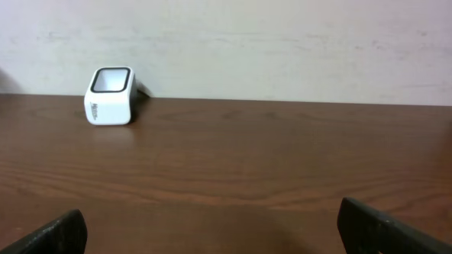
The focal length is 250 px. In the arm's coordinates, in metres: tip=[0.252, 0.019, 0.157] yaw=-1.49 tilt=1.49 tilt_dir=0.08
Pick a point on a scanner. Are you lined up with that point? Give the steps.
Scanner: at (111, 96)
Going straight down, the gripper lands: below the picture
Error right in the picture: about -0.178 m
Error up in the picture: about 0.370 m
Picture right, in the arm's axes = (cos(yaw), sin(yaw)) = (cos(-1.49), sin(-1.49)) = (0.081, -0.997)
Picture up, in the arm's axes = (-sin(yaw), cos(yaw)) = (0.997, 0.081)
Move = error right * picture right + error up * picture up = -0.178 * (0.081, -0.997) + 0.370 * (0.997, 0.081) = (0.354, 0.207) m
Goal = tip + move = (0.252, 0.019) + (0.354, 0.207) = (0.606, 0.226) m
Length of the move = sqrt(0.354^2 + 0.207^2) = 0.410 m
Lined up (within 0.02 m)? 0.410 >= 0.02, so no
